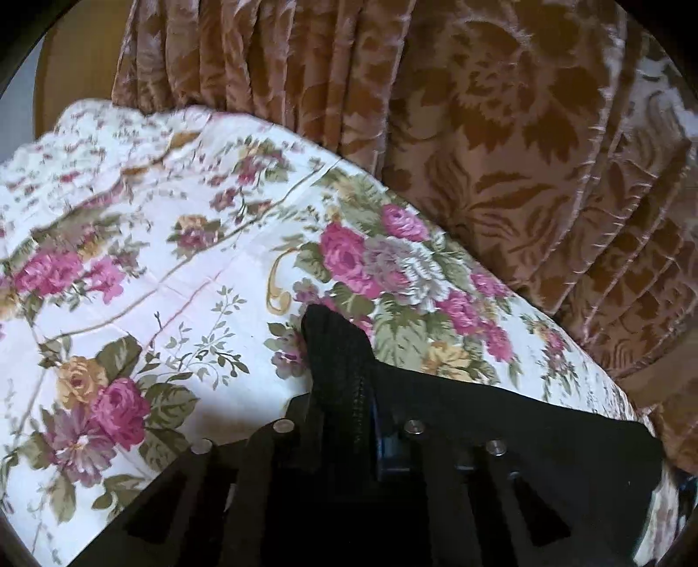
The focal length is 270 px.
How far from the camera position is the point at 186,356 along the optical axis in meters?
0.103

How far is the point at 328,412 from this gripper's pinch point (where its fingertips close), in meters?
0.038

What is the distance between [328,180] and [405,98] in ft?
0.388

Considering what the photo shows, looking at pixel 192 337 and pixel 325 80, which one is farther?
pixel 325 80

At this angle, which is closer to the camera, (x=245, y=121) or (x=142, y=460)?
(x=142, y=460)

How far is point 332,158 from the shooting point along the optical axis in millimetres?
247

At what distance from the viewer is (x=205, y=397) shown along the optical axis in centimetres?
9.7

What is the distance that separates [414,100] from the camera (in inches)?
7.79

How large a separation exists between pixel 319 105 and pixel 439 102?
118 mm

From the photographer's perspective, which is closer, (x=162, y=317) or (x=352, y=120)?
(x=162, y=317)

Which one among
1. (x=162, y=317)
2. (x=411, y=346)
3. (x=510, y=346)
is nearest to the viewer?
(x=162, y=317)

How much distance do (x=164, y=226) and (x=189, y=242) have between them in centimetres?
2.4

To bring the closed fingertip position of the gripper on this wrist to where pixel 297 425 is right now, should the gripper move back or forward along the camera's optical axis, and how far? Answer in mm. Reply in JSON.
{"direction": "back", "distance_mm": 50}

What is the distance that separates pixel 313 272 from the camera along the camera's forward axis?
0.158 metres

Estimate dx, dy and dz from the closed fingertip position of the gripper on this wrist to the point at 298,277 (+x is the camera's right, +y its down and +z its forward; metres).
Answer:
(-0.027, -0.050, 0.021)

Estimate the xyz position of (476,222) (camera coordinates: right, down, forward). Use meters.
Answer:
(0.141, -0.088, 0.258)

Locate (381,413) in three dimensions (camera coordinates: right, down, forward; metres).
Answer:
(0.013, 0.040, 0.092)

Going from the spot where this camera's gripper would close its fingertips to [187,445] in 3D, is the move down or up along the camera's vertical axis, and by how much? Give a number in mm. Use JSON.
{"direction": "down", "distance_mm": 22}

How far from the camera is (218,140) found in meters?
0.204

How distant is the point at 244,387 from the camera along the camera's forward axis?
0.348 ft

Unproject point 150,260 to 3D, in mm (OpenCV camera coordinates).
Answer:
(-109, -24, 119)

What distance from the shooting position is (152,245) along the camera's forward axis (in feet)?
0.408

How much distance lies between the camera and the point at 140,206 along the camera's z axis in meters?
0.137

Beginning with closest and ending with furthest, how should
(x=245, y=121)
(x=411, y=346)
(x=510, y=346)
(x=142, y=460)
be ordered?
(x=142, y=460) < (x=411, y=346) < (x=510, y=346) < (x=245, y=121)

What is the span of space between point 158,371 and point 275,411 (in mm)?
55

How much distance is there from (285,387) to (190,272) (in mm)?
80

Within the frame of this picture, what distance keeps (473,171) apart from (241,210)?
21.3 centimetres
